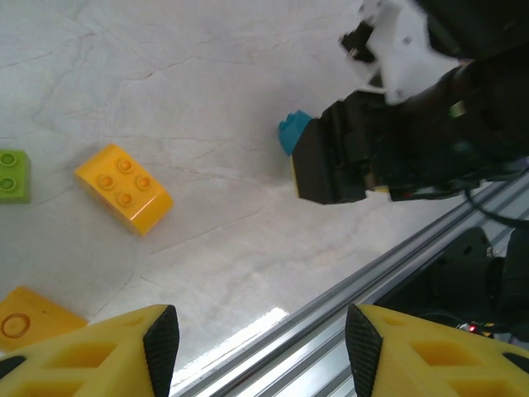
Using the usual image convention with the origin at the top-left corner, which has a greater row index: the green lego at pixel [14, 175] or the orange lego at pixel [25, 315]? the orange lego
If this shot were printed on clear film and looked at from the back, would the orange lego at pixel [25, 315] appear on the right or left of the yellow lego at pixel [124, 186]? right
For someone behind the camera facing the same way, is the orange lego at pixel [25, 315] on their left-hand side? yes
